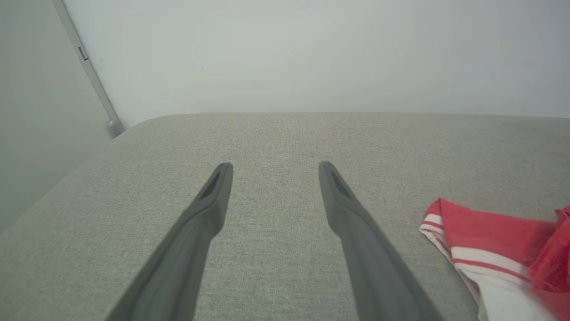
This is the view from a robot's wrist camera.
depth to the surface at (504, 67) (inches): 21.1
depth of the surface at (441, 168) (inches): 10.6
the surface at (161, 26) z-depth (inches): 22.3
depth to the surface at (297, 29) (inches): 21.2
the surface at (504, 67) to the surface at (520, 163) straight line (inches): 17.3
estimated depth of the surface at (171, 81) (inches): 25.8
